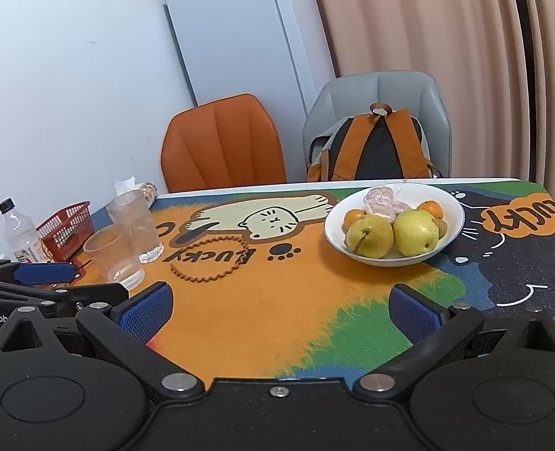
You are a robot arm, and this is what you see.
**Pick the nearer of the bottle located at (20, 236) and the red basket located at (67, 229).**
bottle

**How far does the red basket located at (67, 229) sit from the point at (83, 74) (m)?**
0.568

**Tell me if the point at (279, 86) is nearer to the camera than 1.8 meters. (yes/no)**
Yes.

